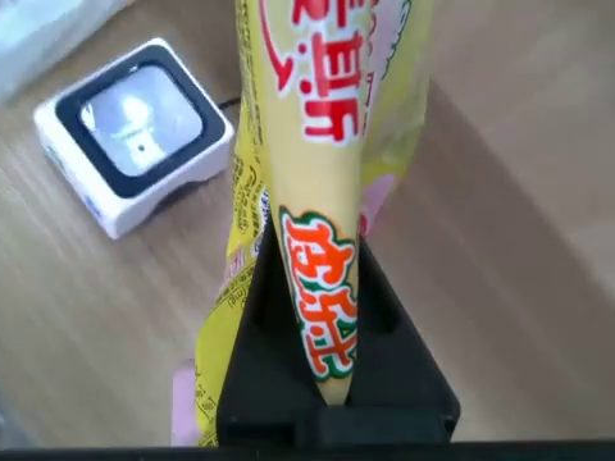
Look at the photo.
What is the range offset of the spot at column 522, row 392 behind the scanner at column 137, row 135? Close to 12.8 centimetres.
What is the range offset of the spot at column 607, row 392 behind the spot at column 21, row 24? Close to 16.6 centimetres.
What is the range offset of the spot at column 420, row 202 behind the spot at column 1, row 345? Close to 15.4 centimetres.
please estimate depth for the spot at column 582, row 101 Its depth is about 35.3 centimetres.
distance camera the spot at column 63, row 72 The spot at column 63, row 72 sits about 32.2 centimetres away.
